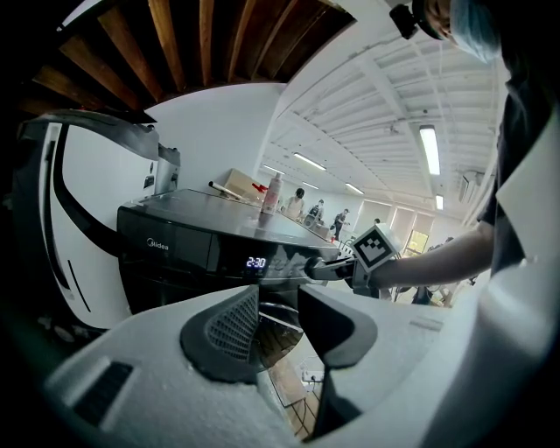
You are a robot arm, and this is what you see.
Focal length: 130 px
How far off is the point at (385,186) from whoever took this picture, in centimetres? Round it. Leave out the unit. 384
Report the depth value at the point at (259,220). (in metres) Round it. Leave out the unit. 0.46
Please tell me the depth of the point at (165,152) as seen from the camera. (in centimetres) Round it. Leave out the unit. 76
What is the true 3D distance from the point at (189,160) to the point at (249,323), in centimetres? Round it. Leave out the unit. 170
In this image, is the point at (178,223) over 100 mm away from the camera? yes
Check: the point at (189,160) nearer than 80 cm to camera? no
